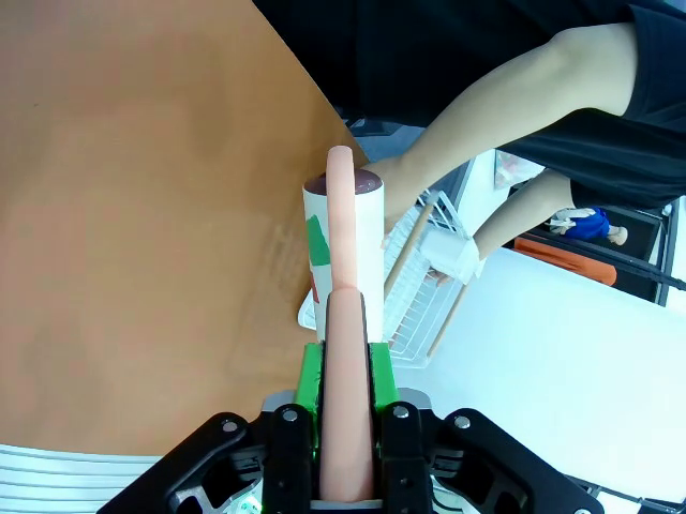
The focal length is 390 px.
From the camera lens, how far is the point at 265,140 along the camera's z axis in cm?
49.0

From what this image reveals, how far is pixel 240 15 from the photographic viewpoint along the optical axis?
38.9 centimetres

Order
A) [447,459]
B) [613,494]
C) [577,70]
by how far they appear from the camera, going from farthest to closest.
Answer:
[613,494] → [577,70] → [447,459]

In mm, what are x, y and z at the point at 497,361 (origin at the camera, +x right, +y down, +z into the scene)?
(679, 429, 1571)

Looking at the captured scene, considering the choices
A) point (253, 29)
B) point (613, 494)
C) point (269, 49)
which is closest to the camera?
point (253, 29)

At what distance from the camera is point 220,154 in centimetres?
43.8

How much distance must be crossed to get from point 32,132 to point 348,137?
489 mm

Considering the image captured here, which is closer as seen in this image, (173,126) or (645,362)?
(173,126)

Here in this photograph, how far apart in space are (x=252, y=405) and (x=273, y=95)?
0.489m

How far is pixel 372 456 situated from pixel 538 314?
1.705 m

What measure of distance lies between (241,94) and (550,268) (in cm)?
162.1

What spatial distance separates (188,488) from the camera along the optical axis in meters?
0.087

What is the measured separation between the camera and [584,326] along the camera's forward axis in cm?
147.0

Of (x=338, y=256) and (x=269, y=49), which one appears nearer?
(x=338, y=256)

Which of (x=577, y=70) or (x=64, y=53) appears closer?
(x=64, y=53)

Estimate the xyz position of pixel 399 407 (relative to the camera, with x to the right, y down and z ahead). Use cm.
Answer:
(1.8, 4.5, 11.6)

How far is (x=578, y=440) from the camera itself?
1318 millimetres

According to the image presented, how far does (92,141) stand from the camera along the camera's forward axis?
30.6 cm

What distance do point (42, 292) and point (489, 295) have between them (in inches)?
66.28

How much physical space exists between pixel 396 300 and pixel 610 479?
1.328 meters

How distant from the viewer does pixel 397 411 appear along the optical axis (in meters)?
0.114

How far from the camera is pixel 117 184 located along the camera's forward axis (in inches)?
13.48

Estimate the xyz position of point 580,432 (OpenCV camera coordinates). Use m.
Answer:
(1.011, 0.718, 1.326)
